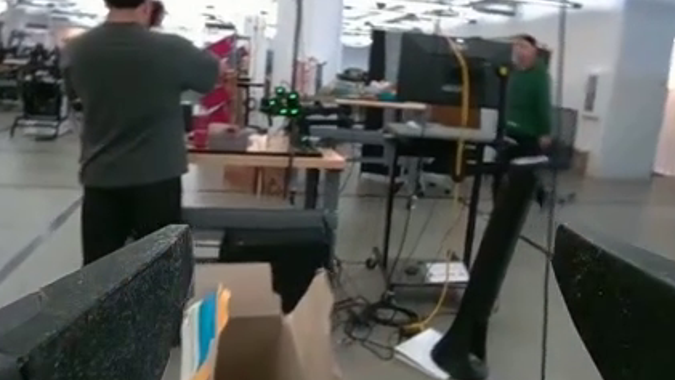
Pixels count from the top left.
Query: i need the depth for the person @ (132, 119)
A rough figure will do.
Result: About 1.9 metres.
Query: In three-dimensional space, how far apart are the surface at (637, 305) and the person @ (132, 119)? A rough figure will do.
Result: About 2.0 metres.
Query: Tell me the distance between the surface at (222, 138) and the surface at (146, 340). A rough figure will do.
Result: About 2.4 metres.
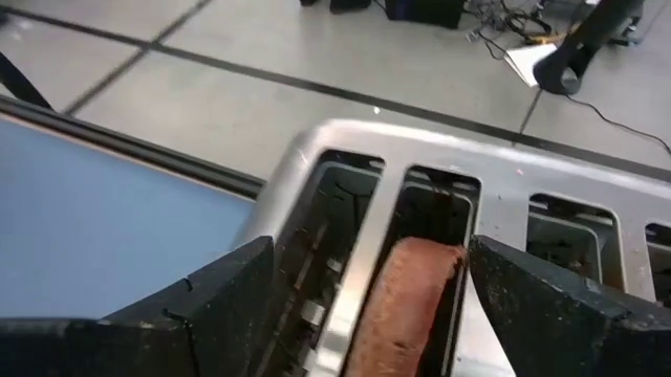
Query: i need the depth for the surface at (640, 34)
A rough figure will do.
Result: About 1.7 metres.
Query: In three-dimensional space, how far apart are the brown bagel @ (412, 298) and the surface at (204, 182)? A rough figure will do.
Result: About 0.3 metres.
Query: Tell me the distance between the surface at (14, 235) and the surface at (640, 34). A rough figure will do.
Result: About 2.5 metres.
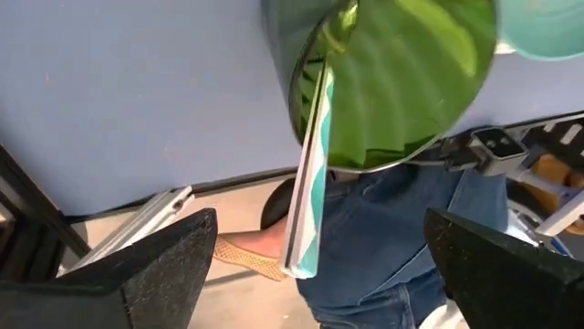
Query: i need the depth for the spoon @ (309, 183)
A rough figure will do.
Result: About 0.1 metres.
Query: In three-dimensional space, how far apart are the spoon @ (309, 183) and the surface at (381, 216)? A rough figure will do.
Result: About 0.4 metres.
